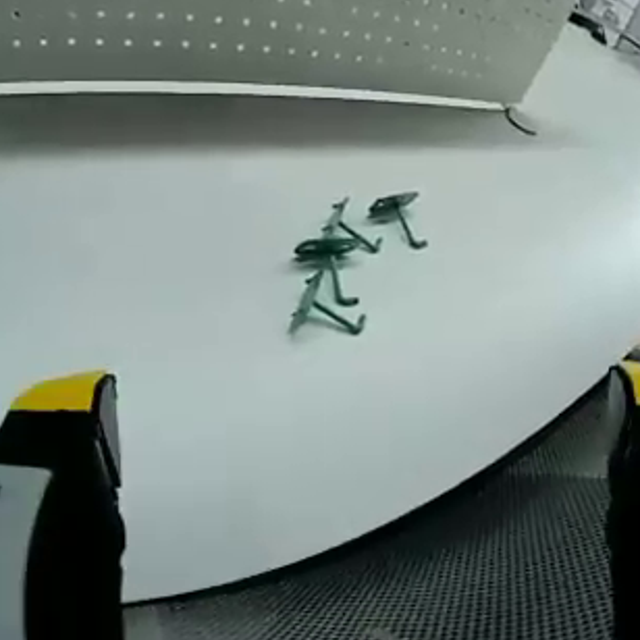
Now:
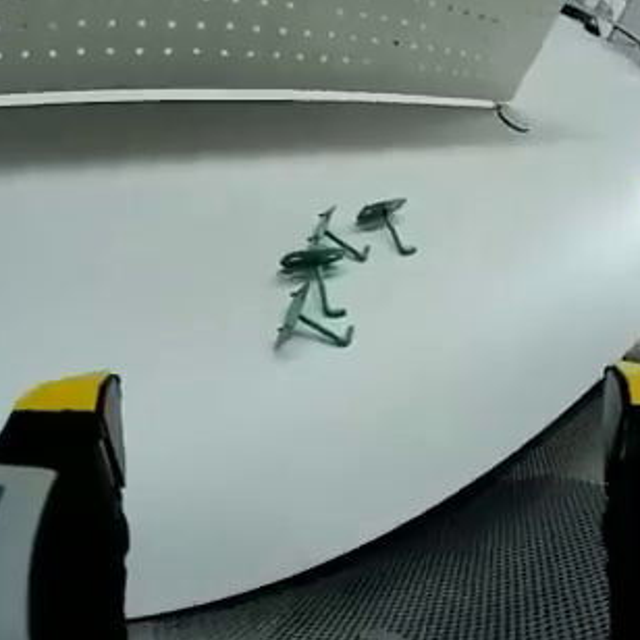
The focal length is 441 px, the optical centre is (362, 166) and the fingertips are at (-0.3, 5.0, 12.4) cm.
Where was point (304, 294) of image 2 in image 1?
[318, 282]
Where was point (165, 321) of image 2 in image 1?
[175, 307]
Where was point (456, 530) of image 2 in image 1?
[457, 523]
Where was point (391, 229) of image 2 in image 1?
[403, 222]
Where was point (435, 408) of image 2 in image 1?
[444, 399]
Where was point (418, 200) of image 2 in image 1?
[430, 194]
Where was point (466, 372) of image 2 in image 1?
[475, 365]
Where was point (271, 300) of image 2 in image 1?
[284, 286]
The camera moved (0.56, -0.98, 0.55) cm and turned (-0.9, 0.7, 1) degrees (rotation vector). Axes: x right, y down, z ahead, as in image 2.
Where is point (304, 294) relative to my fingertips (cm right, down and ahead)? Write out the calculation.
Same point in image 1: (318, 282)
Lens distortion: too large to triangulate
Depth by eye: about 25.0 cm
Right of the camera: about -3.4 cm
Down from the camera: about 7.5 cm
From the fingertips = (right, down, depth) - fingertips = (-3.4, 7.5, 25.0) - (-0.3, 5.0, 12.4) = (-3.1, 2.5, 12.6) cm
If I closed now, would that point be between the fingertips? no
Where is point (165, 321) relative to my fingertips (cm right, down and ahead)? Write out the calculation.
Same point in image 1: (175, 307)
Lens distortion: too large to triangulate
Depth by eye: about 22.2 cm
Right of the camera: about -11.2 cm
Down from the camera: about 8.8 cm
From the fingertips = (right, down, depth) - fingertips = (-11.2, 8.8, 22.2) - (-0.3, 5.0, 12.4) = (-10.9, 3.8, 9.8) cm
If I closed now, would that point be between the fingertips? no
